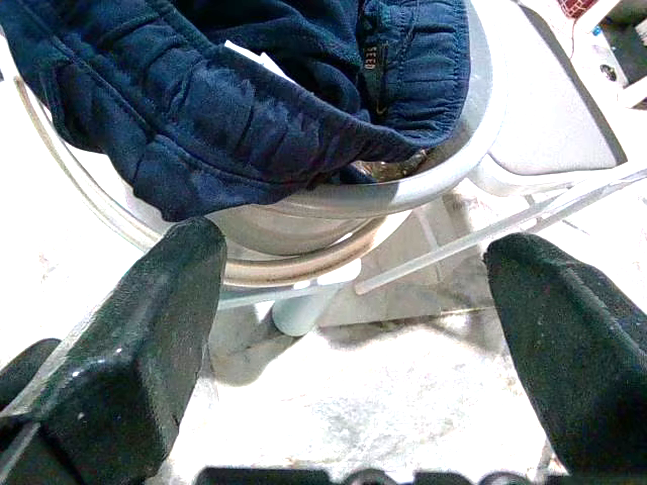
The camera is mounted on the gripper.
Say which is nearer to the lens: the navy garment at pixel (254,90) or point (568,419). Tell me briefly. Point (568,419).
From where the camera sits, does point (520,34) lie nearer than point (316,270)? No.
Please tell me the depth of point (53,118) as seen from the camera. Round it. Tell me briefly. That's 15 centimetres.
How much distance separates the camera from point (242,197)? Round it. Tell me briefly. Somewhere near 16 centimetres.
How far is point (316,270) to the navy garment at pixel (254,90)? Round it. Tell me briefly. Around 21 centimetres, point to point.
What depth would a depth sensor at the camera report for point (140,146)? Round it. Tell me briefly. It's roughly 14 centimetres from the lens.
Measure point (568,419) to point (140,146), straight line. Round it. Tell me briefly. Around 15 centimetres, point to point.
